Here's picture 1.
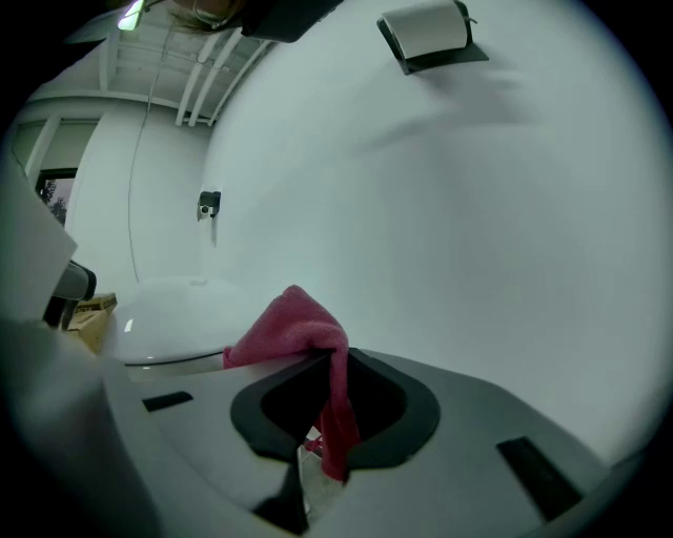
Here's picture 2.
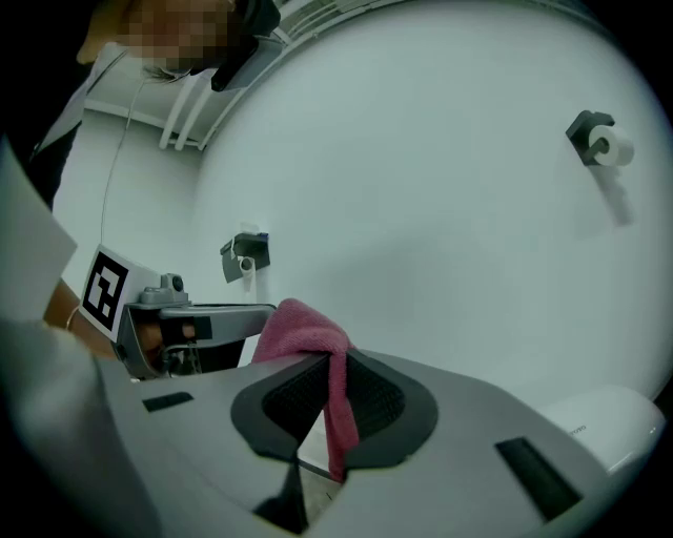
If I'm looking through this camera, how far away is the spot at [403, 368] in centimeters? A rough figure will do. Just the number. 8
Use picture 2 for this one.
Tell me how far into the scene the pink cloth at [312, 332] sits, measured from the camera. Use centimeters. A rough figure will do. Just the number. 10
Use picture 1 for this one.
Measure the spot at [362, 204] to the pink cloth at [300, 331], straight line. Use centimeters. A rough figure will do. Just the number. 21
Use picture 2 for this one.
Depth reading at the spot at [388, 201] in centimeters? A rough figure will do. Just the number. 32
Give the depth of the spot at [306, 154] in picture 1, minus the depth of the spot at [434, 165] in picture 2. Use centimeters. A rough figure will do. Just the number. 4
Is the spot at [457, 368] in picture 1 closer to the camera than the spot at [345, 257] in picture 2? Yes.
